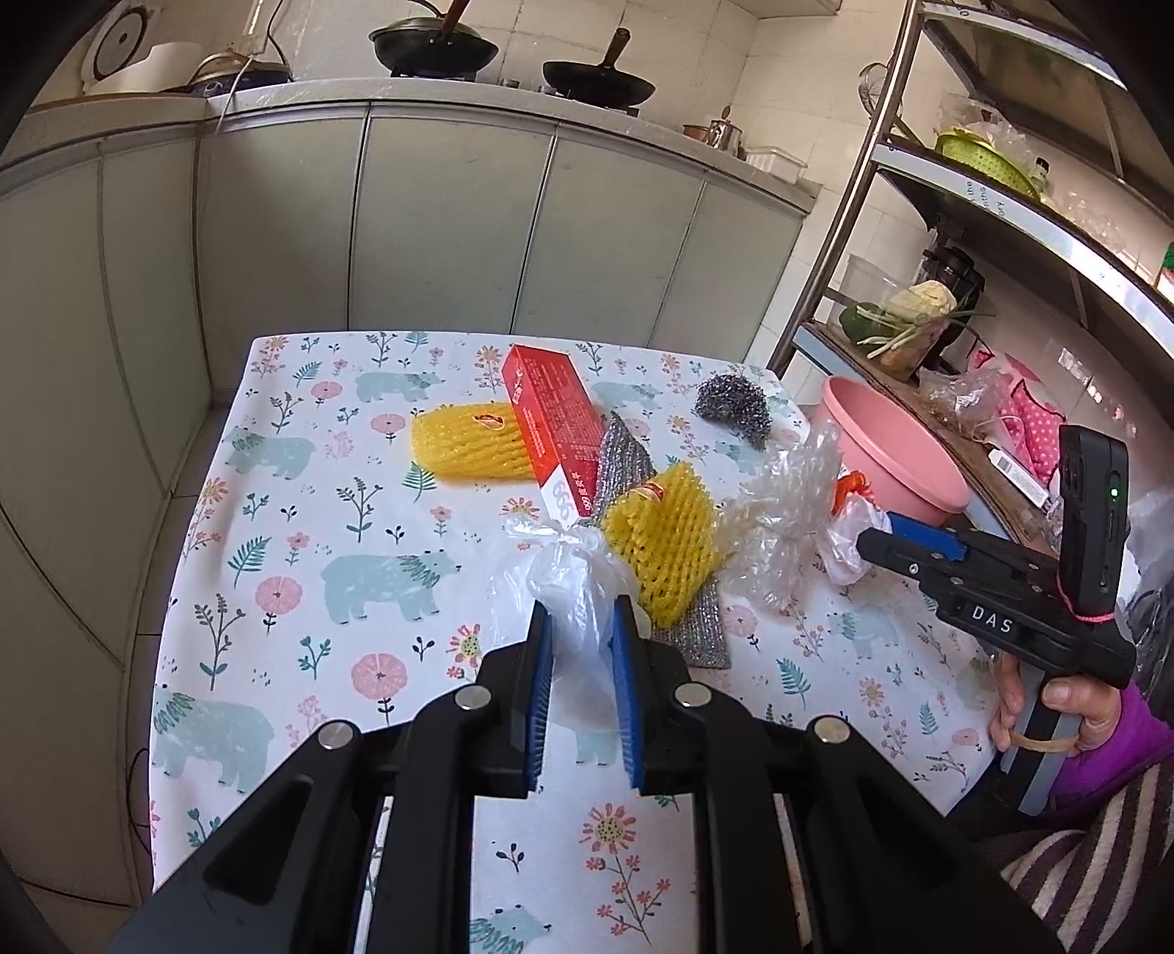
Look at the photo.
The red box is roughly 4.7 centimeters across.
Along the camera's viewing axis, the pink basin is 35.6 centimeters out.
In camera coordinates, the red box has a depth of 25.1 centimeters.
